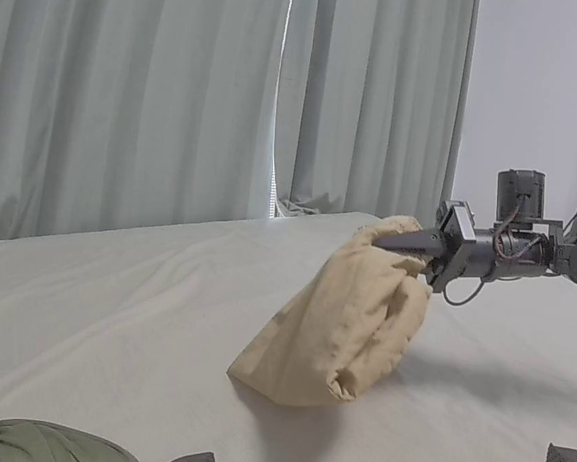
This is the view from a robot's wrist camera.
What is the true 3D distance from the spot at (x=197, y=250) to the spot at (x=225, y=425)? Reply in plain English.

A straight line from the spot at (x=197, y=250) to the spot at (x=225, y=425) would be 65.4 cm long.

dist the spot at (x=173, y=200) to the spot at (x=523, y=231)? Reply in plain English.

A straight line from the spot at (x=173, y=200) to the spot at (x=523, y=231) would be 114.6 cm long.

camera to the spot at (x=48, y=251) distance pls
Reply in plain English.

The range from the camera to the spot at (x=48, y=251) is 86.0 cm.

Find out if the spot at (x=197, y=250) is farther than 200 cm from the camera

No.

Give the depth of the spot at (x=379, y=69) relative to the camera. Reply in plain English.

Relative to the camera, the spot at (x=379, y=69) sits at a depth of 165.6 cm.

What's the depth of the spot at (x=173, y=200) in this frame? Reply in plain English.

The estimated depth of the spot at (x=173, y=200) from the camera is 127.4 cm.

